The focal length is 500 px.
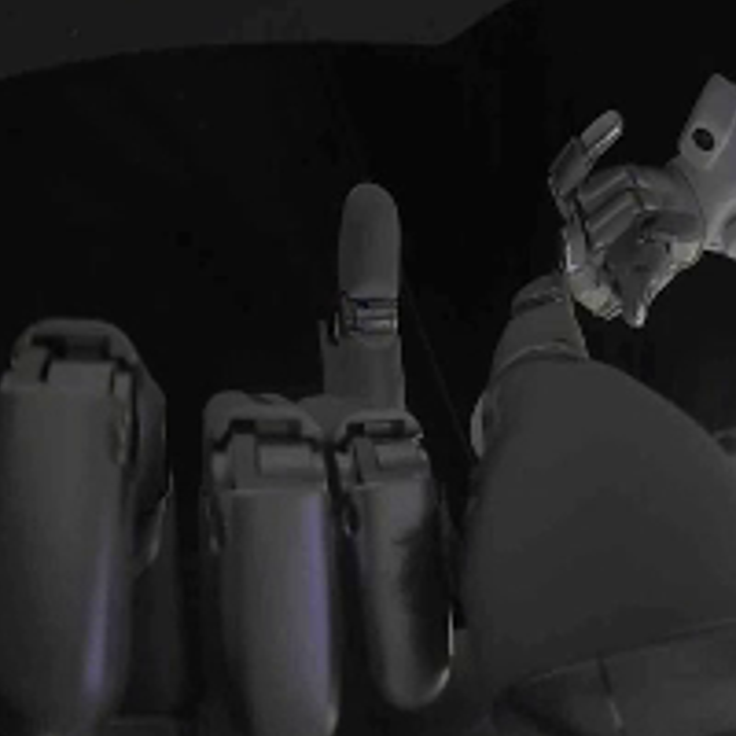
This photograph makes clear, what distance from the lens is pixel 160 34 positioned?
1.200ft

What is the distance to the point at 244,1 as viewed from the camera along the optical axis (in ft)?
1.282

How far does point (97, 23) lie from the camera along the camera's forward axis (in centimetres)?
30.2

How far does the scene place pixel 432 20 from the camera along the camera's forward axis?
67.4 centimetres
